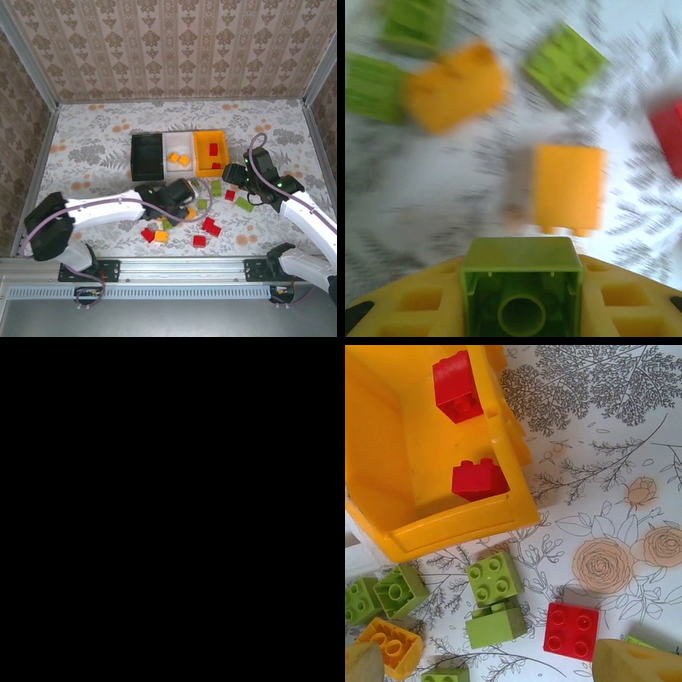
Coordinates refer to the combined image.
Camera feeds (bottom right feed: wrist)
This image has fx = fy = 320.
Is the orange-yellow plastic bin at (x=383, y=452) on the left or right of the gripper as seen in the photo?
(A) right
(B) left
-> (B)
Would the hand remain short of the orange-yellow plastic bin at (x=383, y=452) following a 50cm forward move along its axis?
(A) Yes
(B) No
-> (B)
